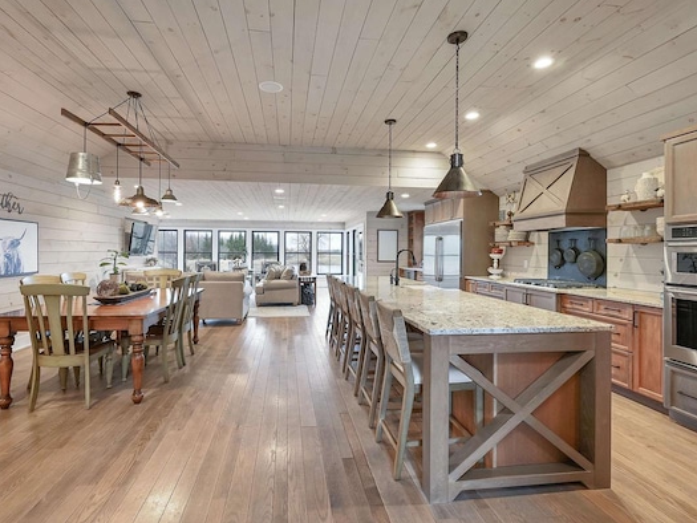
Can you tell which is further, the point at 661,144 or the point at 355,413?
the point at 661,144

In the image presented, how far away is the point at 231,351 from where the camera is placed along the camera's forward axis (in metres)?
4.73

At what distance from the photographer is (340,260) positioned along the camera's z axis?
13601mm

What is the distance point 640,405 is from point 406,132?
3.63 meters

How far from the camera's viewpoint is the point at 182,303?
151 inches

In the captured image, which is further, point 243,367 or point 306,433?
point 243,367

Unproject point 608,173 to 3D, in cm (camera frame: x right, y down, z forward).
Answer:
(283, -96, 436)

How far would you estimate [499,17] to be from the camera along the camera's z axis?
258 cm

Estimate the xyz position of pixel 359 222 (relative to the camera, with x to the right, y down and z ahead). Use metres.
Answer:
(0.27, -1.09, 10.72)

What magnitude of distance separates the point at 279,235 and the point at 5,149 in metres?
9.12

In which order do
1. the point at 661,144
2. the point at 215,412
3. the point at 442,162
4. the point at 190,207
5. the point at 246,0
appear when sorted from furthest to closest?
the point at 190,207, the point at 442,162, the point at 661,144, the point at 215,412, the point at 246,0

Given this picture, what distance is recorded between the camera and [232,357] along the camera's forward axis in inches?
174

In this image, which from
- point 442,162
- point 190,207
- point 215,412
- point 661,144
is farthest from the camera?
point 190,207

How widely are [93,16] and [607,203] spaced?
5.00 m

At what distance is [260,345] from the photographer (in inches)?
197

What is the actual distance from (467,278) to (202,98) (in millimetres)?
4470

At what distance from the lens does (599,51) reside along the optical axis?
295cm

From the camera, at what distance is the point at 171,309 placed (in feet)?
12.0

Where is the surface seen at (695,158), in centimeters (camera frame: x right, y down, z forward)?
(237, -71, 278)

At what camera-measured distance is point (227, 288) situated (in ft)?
21.1

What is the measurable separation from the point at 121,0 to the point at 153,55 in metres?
0.64

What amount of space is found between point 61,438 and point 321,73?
3375mm

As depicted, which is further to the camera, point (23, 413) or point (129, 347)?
point (129, 347)
